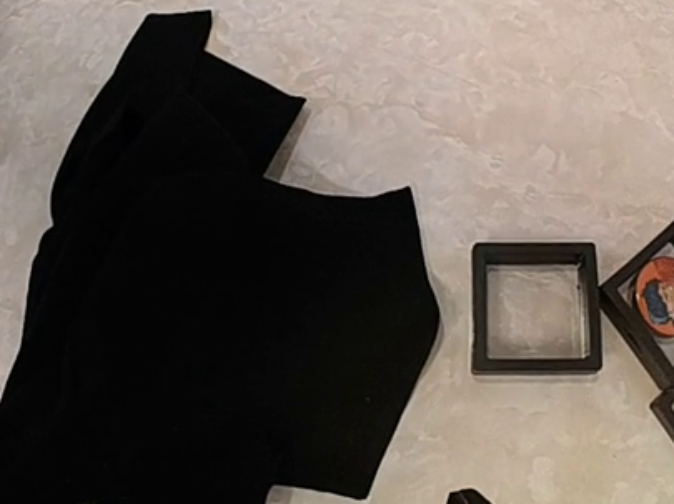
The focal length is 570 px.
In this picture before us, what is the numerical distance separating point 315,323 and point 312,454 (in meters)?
0.073

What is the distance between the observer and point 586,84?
0.344 metres

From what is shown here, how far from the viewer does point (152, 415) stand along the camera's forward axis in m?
0.306

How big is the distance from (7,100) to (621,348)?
1.676 feet

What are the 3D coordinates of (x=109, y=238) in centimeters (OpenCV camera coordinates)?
(-14.7, -0.8, 34.6)

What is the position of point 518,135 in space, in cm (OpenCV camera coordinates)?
(11.5, -7.2, 33.9)

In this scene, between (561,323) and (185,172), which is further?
(185,172)

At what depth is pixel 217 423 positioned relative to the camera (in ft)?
0.984

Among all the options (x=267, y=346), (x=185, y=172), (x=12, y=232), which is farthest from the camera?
(x=12, y=232)

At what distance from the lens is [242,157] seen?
35.8cm

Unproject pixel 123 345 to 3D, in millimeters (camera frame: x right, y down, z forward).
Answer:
(-125, 56, 315)

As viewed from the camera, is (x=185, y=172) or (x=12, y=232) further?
(x=12, y=232)

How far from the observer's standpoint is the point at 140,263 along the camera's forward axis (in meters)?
0.325

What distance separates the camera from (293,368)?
308mm

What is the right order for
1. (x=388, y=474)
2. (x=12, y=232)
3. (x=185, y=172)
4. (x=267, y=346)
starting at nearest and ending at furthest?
1. (x=388, y=474)
2. (x=267, y=346)
3. (x=185, y=172)
4. (x=12, y=232)

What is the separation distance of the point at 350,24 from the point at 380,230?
16.6 centimetres

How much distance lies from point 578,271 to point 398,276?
104 mm

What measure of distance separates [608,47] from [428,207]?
179 millimetres

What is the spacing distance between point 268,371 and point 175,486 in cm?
8.4

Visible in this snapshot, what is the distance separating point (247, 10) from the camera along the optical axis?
413 mm

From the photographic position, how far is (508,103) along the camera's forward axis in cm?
34.8

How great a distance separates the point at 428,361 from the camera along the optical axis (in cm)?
30.4

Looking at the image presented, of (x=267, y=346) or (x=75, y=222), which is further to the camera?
(x=75, y=222)
